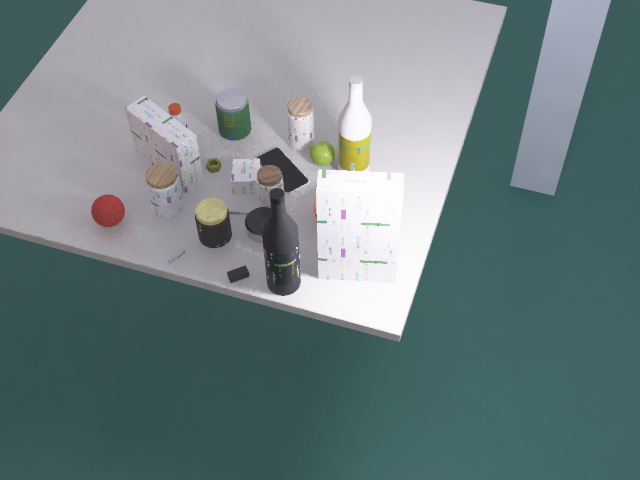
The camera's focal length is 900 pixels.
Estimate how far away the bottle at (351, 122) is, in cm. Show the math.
True span: about 7.1 cm
Edges: (339, 122), (370, 123)
Apparent span = sqrt((370 - 339)^2 + (123 - 122)^2) = 31 px
Depth = focal length * true span / apparent span = 900 * 7.1 / 31 = 206.1 cm
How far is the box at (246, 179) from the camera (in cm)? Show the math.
True span: about 8.3 cm
Edges: (246, 159), (246, 193)
Apparent span = 193 - 159 = 34 px
Depth = focal length * true span / apparent span = 900 * 8.3 / 34 = 219.7 cm
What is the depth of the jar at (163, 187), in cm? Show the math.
True span: about 13.1 cm
Edges: (158, 163), (170, 217)
Apparent span = sqrt((170 - 158)^2 + (217 - 163)^2) = 55 px
Depth = focal length * true span / apparent span = 900 * 13.1 / 55 = 214.4 cm
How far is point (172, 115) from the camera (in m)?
2.18
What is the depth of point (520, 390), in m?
2.85
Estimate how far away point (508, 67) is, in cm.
378.6
